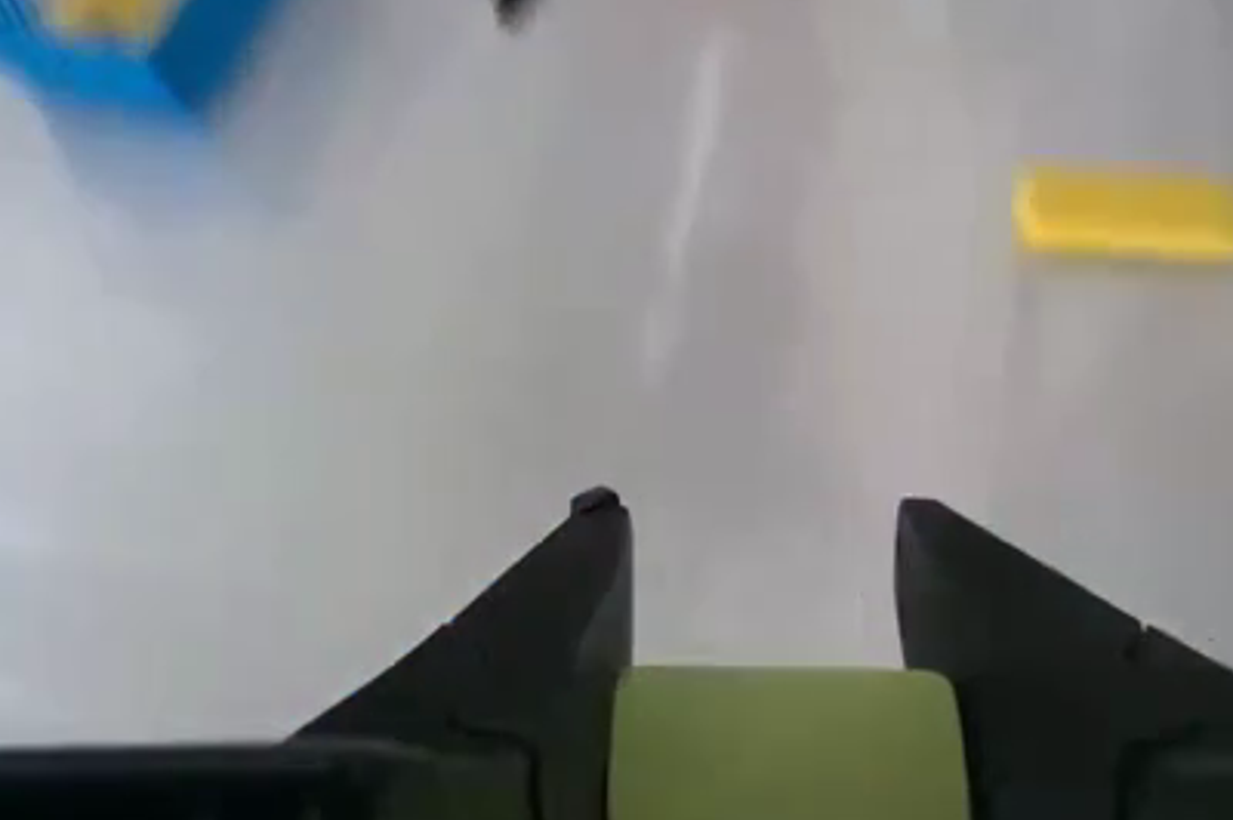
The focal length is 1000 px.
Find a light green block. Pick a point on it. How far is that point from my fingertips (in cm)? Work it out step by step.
Where the fingertips would meet: pixel (767, 541), depth ~ 11.0 cm
Light green block: pixel (793, 750), depth ~ 8.4 cm
Ahead = object depth - fingertip depth = 8.4 - 11.0 = -2.6 cm
Right of the fingertips ~ 0.0 cm
Down from the fingertips ~ 1.3 cm
Total distance = sqrt(ahead**2 + right**2 + down**2) = sqrt((-2.6)**2 + 0.0**2 + 1.3**2) = 2.9 cm
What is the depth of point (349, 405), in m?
0.36
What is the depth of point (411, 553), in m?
0.33
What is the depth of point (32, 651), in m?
0.33
